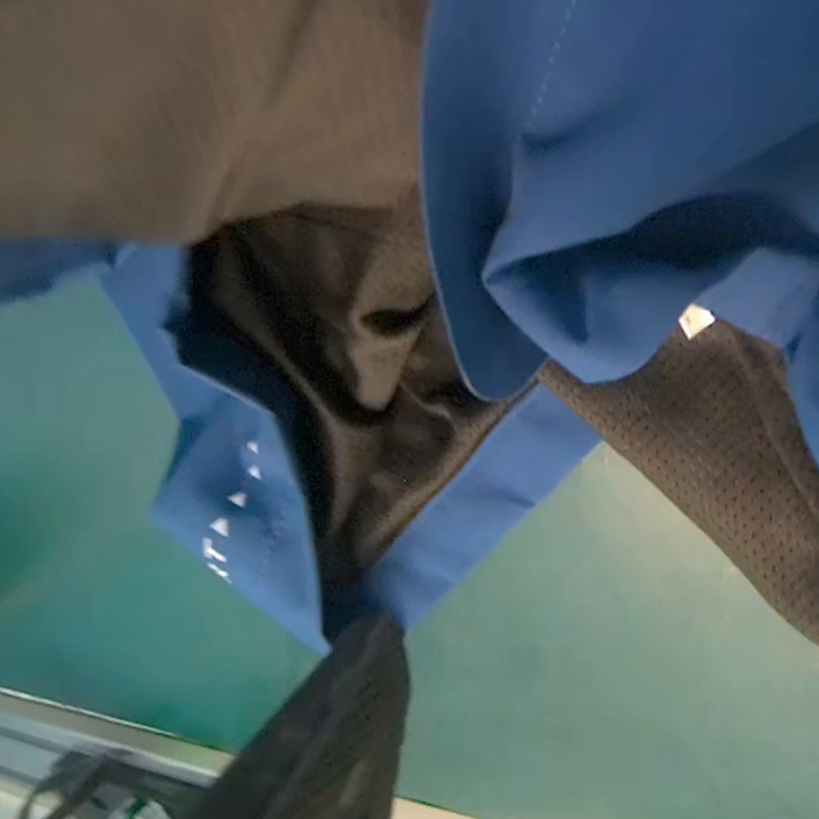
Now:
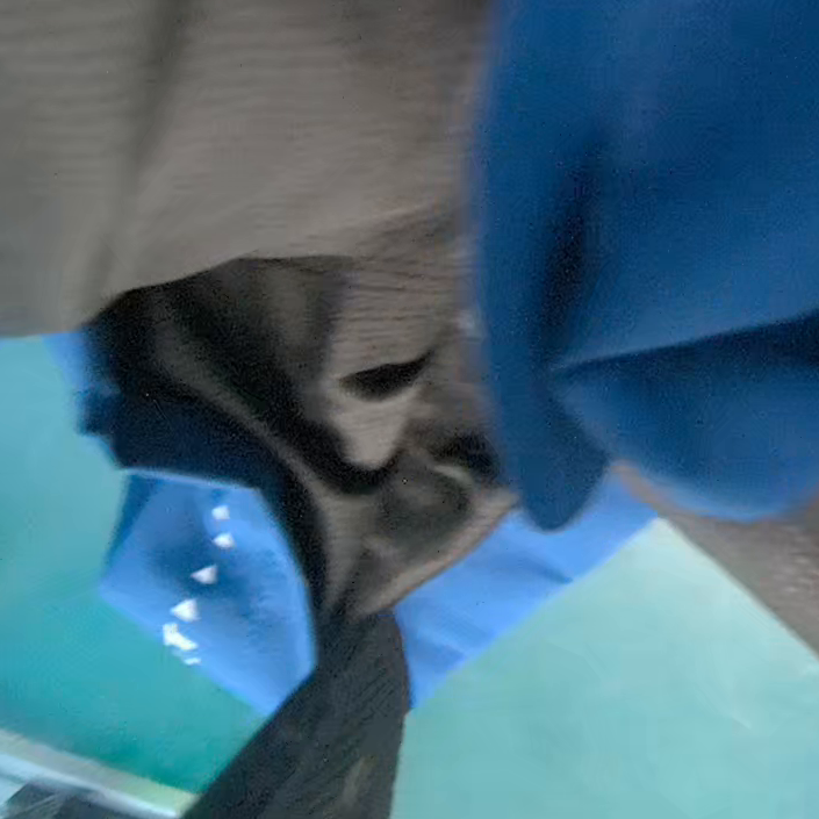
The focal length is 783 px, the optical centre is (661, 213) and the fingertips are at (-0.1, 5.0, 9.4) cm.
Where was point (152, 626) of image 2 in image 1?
[193, 542]
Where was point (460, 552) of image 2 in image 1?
[444, 479]
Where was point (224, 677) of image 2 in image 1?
[246, 586]
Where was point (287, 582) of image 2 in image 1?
[297, 504]
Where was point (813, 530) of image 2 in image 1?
[697, 428]
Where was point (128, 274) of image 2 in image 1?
[237, 199]
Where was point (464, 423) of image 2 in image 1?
[449, 371]
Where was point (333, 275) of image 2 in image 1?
[367, 233]
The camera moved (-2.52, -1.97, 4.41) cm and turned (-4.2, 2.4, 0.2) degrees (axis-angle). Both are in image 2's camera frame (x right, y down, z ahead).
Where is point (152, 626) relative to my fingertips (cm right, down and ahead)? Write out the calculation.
Match in image 1: (193, 542)
Lens distortion: small
Without the rotation = (193, 542) rotated by (4.2, -2.4, -0.2) degrees = (162, 486)
Parallax in y = 486 - 626 = -140 px
Pixels from centre = 486 - 213 = 273 px
Depth = (focal length · move down - pixels from centre · move ahead) / parallax = (783 · (-1.97) - 273 · 4.41) / (-140) = (-1542.51 - 1203.93) / (-140) = -2746.44 / (-140) = 19.6 cm
Right of the camera ≈ -12.8 cm
Down from the camera ≈ 9.7 cm
From the fingertips = (right, down, depth) - fingertips = (-12.8, 9.7, 19.6) - (-0.1, 5.0, 9.4) = (-12.7, 4.7, 10.2) cm
Between the fingers? no
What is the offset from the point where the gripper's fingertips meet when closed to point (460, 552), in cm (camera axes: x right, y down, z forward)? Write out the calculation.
Match in image 1: (444, 479)
Lens distortion: small
Without the rotation = (444, 479) rotated by (4.2, -2.4, -0.2) degrees = (414, 420)
Parallax in y = 420 - 552 = -132 px
Pixels from centre = 420 - 213 = 207 px
Depth = (focal length · move down - pixels from centre · move ahead) / parallax = (783 · (-1.97) - 207 · 4.41) / (-132) = (-1542.51 - 912.87) / (-132) = -2455.38 / (-132) = 18.6 cm
Right of the camera ≈ -4.8 cm
Down from the camera ≈ 7.6 cm
From the fingertips = (right, down, depth) - fingertips = (-4.8, 7.6, 18.6) - (-0.1, 5.0, 9.4) = (-4.7, 2.6, 9.2) cm
Between the fingers? no
